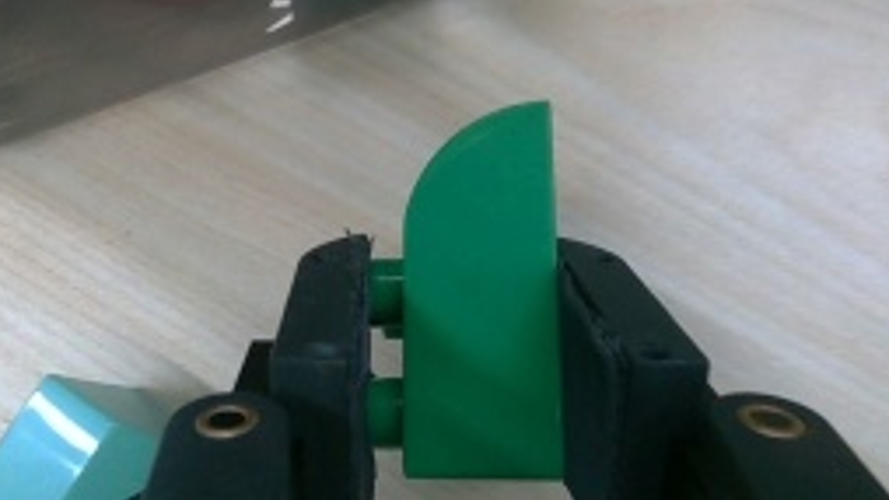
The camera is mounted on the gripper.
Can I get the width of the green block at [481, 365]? About 18 mm.
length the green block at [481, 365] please About 43 mm.
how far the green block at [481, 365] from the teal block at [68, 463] About 60 mm.
